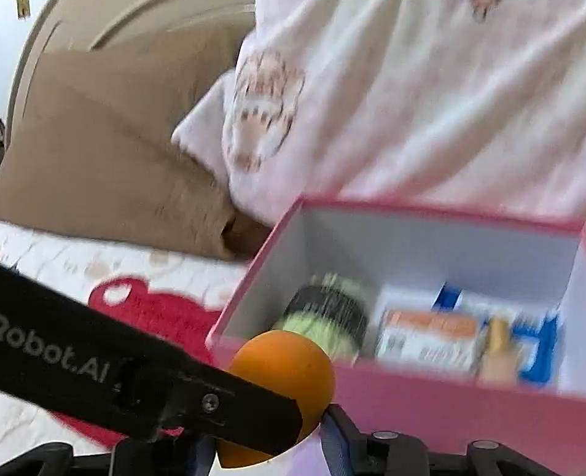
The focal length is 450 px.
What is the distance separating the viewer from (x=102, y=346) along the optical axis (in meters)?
0.073

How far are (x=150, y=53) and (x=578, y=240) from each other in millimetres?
634

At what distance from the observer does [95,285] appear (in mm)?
545

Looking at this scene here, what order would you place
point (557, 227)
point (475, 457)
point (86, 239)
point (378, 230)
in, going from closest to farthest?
point (475, 457)
point (557, 227)
point (378, 230)
point (86, 239)

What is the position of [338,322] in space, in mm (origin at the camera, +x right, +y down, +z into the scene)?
(37, 68, 360)

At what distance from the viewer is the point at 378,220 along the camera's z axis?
0.432m

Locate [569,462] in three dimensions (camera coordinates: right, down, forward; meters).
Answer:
(0.187, 0.139, 0.233)

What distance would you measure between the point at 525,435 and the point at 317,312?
18.6 centimetres

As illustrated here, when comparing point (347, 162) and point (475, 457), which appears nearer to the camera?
point (475, 457)

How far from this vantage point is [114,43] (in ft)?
2.586

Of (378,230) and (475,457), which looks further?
(378,230)

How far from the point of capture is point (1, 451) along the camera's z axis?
0.325m

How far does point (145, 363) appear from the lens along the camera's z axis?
0.079m

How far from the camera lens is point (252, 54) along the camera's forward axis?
0.504 metres

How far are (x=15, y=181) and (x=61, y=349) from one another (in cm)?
84.6

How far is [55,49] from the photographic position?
83.3 cm

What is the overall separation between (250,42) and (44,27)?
664mm

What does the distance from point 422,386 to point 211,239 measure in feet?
1.163

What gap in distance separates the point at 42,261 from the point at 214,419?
0.634 m

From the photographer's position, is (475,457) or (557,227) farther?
(557,227)

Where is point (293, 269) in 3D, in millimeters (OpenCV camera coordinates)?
(1, 31, 456)

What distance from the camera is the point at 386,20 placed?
0.421 m

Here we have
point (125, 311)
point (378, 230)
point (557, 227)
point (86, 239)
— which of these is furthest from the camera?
point (86, 239)
